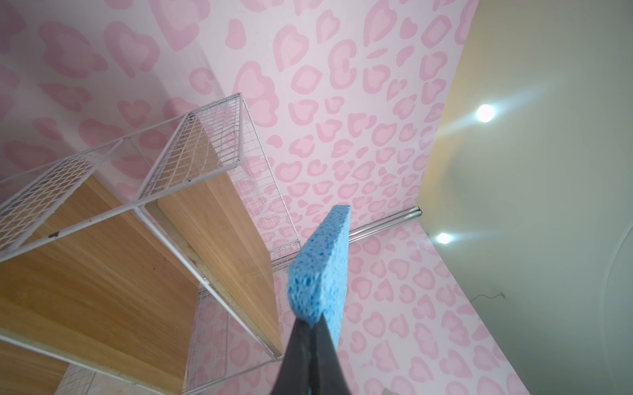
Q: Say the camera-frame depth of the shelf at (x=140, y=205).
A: 15.3 cm
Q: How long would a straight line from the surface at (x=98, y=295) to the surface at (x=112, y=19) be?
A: 32.1 cm
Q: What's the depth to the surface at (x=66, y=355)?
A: 21.9 cm
